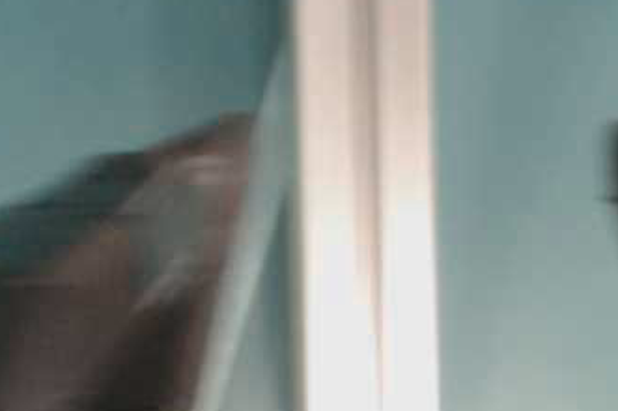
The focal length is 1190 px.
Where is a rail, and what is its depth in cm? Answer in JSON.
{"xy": [365, 114], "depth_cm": 31.1}
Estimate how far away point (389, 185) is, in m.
0.31
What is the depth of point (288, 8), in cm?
31.1
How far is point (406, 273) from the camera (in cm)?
31.6
